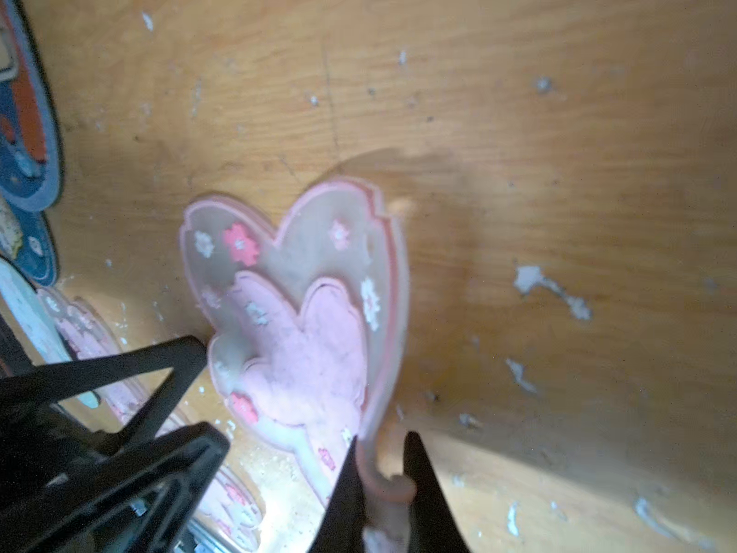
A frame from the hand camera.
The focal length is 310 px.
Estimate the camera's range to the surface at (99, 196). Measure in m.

0.152m.

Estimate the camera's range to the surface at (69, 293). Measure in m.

0.242m.

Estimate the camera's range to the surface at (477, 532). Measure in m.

0.106m.

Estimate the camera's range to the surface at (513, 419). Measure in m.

0.080m.

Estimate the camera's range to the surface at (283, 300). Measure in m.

0.108m.

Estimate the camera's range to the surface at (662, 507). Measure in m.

0.069m.

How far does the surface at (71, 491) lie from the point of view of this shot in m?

0.080m.

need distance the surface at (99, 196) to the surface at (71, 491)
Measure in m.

0.125m.

